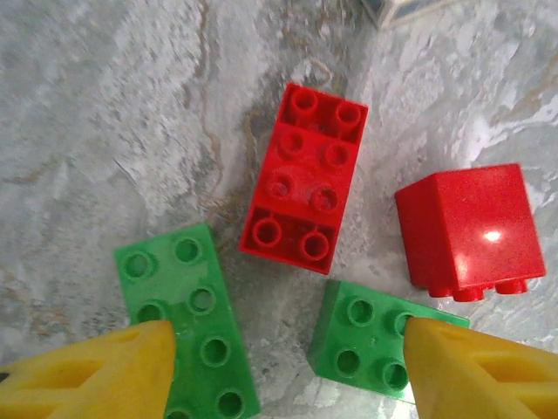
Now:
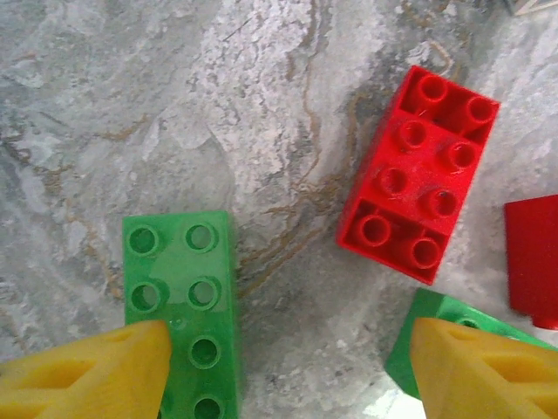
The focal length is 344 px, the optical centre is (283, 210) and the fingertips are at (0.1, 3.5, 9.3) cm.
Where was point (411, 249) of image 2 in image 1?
[303, 244]
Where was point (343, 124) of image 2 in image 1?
[241, 141]
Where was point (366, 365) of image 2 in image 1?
[290, 358]
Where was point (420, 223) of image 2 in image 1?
[309, 220]
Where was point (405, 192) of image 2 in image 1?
[293, 194]
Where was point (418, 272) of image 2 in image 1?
[314, 264]
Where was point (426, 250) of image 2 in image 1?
[318, 244]
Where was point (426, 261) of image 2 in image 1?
[319, 253]
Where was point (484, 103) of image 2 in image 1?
[351, 108]
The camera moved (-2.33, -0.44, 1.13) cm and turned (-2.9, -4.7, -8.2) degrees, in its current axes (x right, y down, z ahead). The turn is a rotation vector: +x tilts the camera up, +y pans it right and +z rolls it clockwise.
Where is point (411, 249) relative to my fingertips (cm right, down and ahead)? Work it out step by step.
In image 1: (303, 244)
Lens distortion: small
Corrected for the turn = (303, 244) rotated by (2.9, 4.7, 8.2) degrees = (327, 231)
Disparity in x = 327 - 411 = -84 px
Pixels from centre = 327 - 283 = 44 px
Depth = (focal length * move right - pixels from centre * move ahead) / disparity = (344 * (-2.33) - 44 * 1.13) / (-84) = (-801.52 - 49.72) / (-84) = -851.24 / (-84) = 10.1 cm
Right of the camera = (x - centre x) * depth / focal length = (411 - 283) * 10.1 / 344 = 3.8 cm
Down from the camera = (y - centre y) * depth / focal length = (249 - 210) * 10.1 / 344 = 1.1 cm
Offset = (right, down, depth) - fingertips = (3.8, 1.1, 10.1) - (0.1, 3.5, 9.3) = (3.7, -2.4, 0.8) cm
Would the fingertips close on that exact spot? no
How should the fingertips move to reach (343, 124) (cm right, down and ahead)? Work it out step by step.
In image 1: (241, 141)
Lens distortion: small
Corrected for the turn = (241, 141) rotated by (2.9, 4.7, 8.2) degrees = (281, 120)
Disparity in x = 281 - 343 = -62 px
Pixels from centre = 281 - 283 = -2 px
Depth = (focal length * move right - pixels from centre * move ahead) / disparity = (344 * (-2.33) - (-2) * 1.13) / (-62) = (-801.52 - (-2.26)) / (-62) = -799.26 / (-62) = 12.9 cm
Right of the camera = (x - centre x) * depth / focal length = (343 - 283) * 12.9 / 344 = 2.2 cm
Down from the camera = (y - centre y) * depth / focal length = (124 - 210) * 12.9 / 344 = -3.2 cm
Offset = (right, down, depth) - fingertips = (2.2, -3.2, 12.9) - (0.1, 3.5, 9.3) = (2.1, -6.7, 3.6) cm
Would the fingertips close on that exact spot? no
